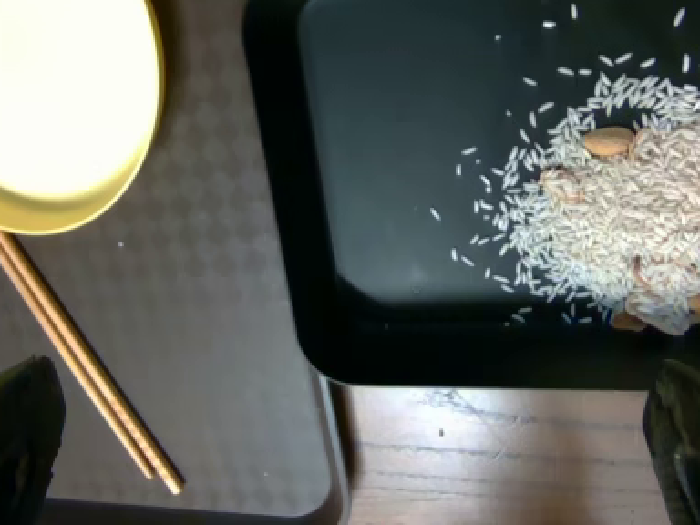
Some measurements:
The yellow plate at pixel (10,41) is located 30.9 cm from the end effector's fingertips.
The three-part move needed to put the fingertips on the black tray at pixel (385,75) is 1.7 cm to the right, 0.8 cm up and 19.8 cm forward.
